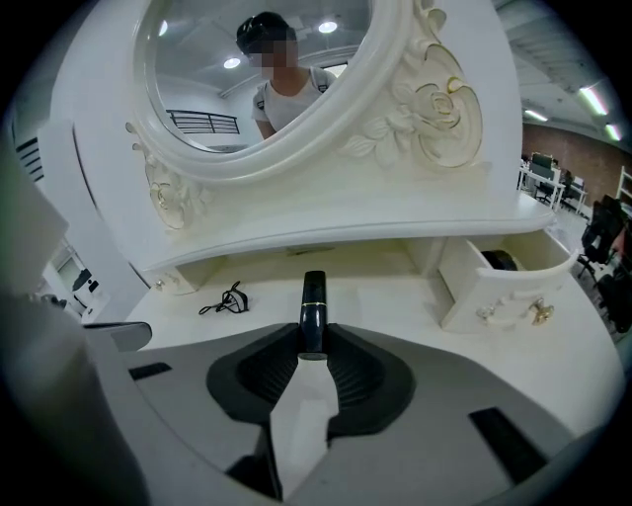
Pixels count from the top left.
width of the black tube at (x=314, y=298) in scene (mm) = 21
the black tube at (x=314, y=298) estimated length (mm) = 69
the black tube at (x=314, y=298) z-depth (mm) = 122
